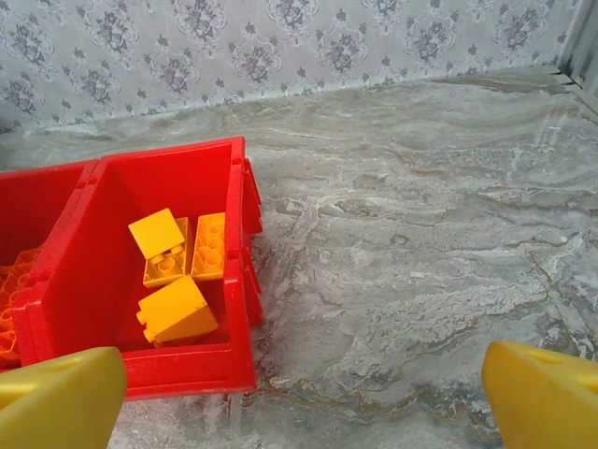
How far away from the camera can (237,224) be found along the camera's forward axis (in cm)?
22.5

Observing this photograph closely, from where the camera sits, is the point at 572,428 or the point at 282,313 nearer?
the point at 572,428

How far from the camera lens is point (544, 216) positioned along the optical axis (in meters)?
0.298

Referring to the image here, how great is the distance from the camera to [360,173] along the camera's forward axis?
364 mm

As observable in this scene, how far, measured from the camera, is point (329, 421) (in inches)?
8.43

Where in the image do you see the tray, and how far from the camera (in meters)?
[141, 369], 0.206 meters

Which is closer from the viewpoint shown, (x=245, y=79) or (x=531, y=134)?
(x=531, y=134)

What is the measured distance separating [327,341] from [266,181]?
18.3cm

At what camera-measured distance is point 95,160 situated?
0.295 m

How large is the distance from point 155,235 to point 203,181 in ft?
0.203

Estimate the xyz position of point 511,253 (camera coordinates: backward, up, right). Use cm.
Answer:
(-27.8, -2.2, 16.2)

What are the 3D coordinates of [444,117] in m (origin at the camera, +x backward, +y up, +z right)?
(-0.413, 0.122, 0.164)

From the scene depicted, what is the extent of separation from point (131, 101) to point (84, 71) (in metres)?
0.067

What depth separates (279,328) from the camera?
0.852ft

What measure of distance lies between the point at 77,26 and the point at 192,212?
1.082ft

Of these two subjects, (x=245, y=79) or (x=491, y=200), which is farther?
(x=245, y=79)

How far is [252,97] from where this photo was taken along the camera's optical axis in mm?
527

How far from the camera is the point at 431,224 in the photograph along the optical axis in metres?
0.308
